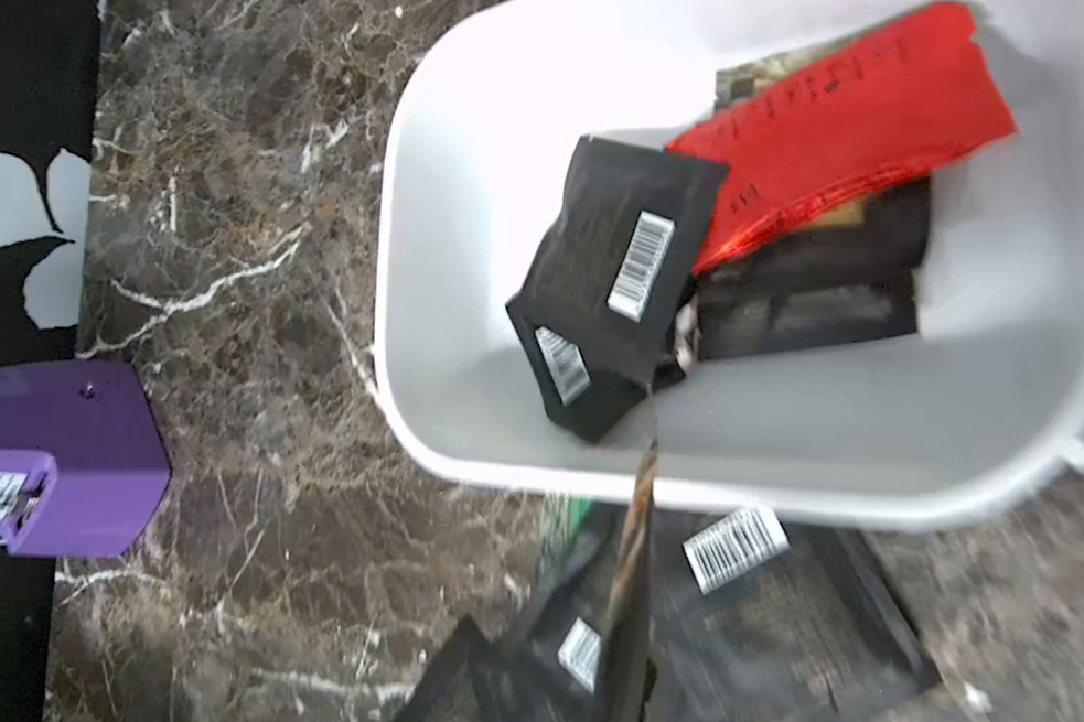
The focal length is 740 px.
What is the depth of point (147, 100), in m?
0.549
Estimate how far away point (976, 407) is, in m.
0.230
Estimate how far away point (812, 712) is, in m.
0.244
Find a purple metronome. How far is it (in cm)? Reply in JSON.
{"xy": [21, 456], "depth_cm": 44.0}
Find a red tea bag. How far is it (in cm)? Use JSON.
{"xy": [895, 107], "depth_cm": 22.7}
